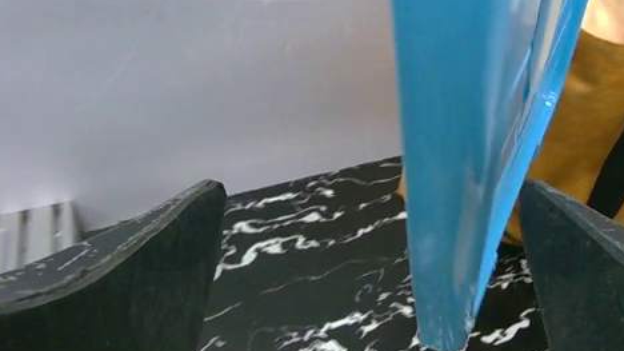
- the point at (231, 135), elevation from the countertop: 2 inches
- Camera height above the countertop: 16 inches
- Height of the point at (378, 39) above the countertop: 6 inches
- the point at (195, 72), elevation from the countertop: 5 inches
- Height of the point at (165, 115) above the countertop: 4 inches
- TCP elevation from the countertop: 12 inches
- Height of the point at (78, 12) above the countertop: 8 inches
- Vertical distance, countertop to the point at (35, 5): 9 inches
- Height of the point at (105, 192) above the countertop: 0 inches
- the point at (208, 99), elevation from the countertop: 4 inches
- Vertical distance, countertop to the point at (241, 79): 5 inches
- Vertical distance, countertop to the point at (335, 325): 0 inches
